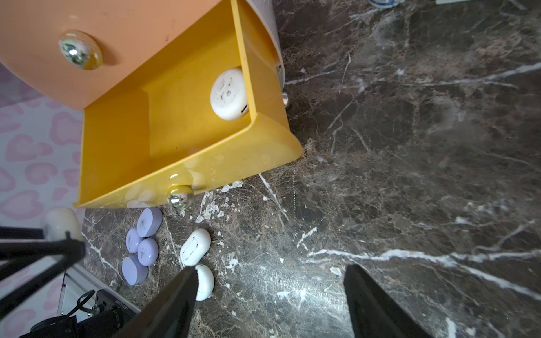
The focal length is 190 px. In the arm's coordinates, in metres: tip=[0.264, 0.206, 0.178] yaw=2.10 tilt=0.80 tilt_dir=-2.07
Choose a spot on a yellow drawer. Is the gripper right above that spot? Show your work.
Yellow drawer: at (158, 142)
Spot straight below the gripper: (331, 237)
Gap right in the image ≈ -0.204 m
Gap up in the image ≈ 0.115 m
Image right, in the arm's axes = (cos(yaw), sin(yaw)) = (cos(2.10), sin(2.10)) = (-0.505, 0.863)
Image up, in the arm's axes = (-sin(yaw), cos(yaw)) = (-0.863, -0.505)
Move = gap right × image right + gap up × image up = -0.204 × (-0.505, 0.863) + 0.115 × (-0.863, -0.505) = (0.004, -0.234) m
New position = tip + move = (0.264, 0.206) + (0.004, -0.234) = (0.268, -0.028) m
Distance to move = √(0.004² + (-0.234)²) = 0.234 m
Lined up (within 0.02 m)? 0.234 ≥ 0.02, so no
